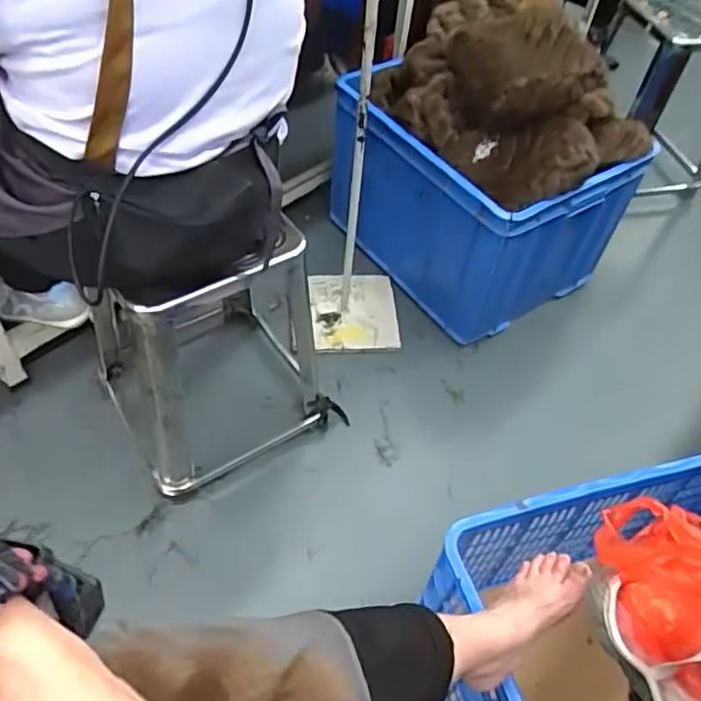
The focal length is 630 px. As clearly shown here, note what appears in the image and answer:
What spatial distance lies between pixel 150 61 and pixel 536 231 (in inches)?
34.53

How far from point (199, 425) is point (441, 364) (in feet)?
1.859

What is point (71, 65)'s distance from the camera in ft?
1.973

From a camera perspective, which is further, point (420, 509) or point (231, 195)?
point (420, 509)

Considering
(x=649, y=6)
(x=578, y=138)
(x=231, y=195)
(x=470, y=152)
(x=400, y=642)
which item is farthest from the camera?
(x=649, y=6)

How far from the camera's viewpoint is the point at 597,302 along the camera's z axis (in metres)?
1.780

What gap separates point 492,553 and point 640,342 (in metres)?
0.993

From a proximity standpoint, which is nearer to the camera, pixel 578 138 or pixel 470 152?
pixel 578 138

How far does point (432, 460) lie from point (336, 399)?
24.3cm

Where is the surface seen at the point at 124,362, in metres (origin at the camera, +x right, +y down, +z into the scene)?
(-0.498, 0.026, 1.389)

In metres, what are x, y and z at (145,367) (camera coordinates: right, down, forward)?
(-0.469, 0.038, 1.440)

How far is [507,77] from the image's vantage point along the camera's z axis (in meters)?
1.220

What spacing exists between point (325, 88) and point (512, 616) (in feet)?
6.087

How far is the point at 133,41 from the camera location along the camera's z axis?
0.589m

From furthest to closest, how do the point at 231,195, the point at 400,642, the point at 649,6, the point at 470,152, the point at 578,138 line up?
1. the point at 649,6
2. the point at 470,152
3. the point at 578,138
4. the point at 231,195
5. the point at 400,642

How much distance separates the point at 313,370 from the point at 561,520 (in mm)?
647

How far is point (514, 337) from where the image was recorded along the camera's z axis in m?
1.587

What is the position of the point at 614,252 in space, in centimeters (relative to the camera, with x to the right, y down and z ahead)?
(77.5, -28.6, 184.7)

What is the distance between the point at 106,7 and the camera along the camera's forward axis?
1.884ft

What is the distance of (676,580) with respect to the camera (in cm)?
63.5

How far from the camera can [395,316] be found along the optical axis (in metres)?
1.566

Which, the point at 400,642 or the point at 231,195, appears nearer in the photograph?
the point at 400,642

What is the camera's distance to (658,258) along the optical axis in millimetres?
1845
